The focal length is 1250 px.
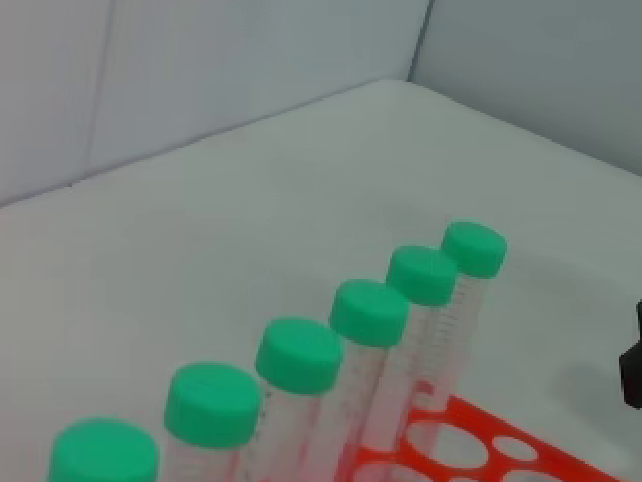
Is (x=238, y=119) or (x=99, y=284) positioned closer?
(x=99, y=284)

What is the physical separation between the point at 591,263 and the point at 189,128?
0.242 metres

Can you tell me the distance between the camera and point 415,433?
409 millimetres

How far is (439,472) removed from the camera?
0.389 m

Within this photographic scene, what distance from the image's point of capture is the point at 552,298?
66.0 centimetres

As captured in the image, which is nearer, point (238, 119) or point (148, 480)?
point (148, 480)

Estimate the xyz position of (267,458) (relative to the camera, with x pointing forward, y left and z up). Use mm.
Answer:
(321, 14, -56)

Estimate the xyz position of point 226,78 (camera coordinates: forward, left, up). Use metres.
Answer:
(0.725, 0.053, 0.092)

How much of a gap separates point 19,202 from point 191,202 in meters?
0.088

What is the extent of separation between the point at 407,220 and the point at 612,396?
0.598 feet

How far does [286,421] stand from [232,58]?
0.434 metres

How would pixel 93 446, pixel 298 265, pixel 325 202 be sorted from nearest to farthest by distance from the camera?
1. pixel 93 446
2. pixel 298 265
3. pixel 325 202

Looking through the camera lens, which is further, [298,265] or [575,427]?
[298,265]

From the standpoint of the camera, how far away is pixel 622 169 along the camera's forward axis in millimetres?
897

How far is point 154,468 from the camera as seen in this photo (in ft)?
0.819

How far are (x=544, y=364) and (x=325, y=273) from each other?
0.116 metres

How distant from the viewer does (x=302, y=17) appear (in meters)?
0.772

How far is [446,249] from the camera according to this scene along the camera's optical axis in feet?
1.279

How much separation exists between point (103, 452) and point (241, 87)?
514 millimetres

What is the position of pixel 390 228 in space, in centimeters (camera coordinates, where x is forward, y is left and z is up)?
(68.8, -3.8, 0.7)

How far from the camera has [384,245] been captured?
666 mm

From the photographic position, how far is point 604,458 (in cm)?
51.8

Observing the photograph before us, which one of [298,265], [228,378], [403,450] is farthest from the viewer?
[298,265]
